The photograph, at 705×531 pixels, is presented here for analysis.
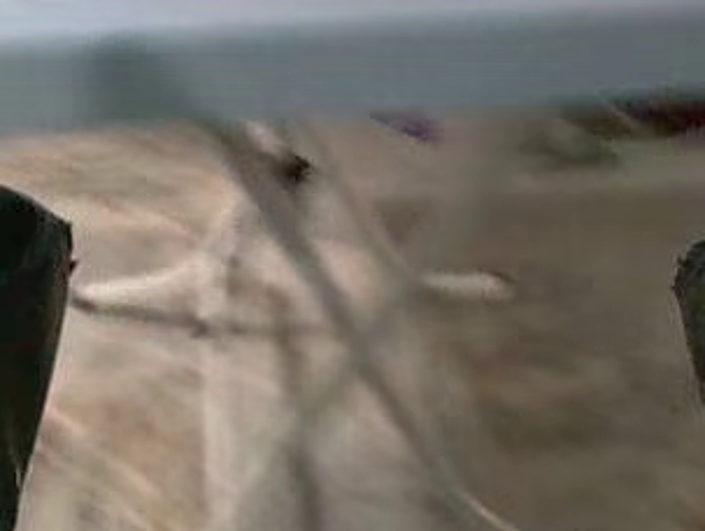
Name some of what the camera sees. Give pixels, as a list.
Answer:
- white folding legs (292, 436)

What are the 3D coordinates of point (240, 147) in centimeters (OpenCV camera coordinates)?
(-6.6, -6.8, 54.6)

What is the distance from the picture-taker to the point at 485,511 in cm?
94.9

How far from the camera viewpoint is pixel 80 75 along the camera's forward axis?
0.327 m

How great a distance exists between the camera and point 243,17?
12.82 inches

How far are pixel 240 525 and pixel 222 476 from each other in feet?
0.217

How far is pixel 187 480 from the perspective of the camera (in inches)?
39.98

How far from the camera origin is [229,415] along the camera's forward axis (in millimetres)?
1086

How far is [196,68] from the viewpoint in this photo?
329 millimetres

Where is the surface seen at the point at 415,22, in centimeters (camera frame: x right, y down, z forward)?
(2.2, -8.5, 33.0)

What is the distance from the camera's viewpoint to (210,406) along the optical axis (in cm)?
109.6

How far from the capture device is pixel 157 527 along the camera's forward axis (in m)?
0.969
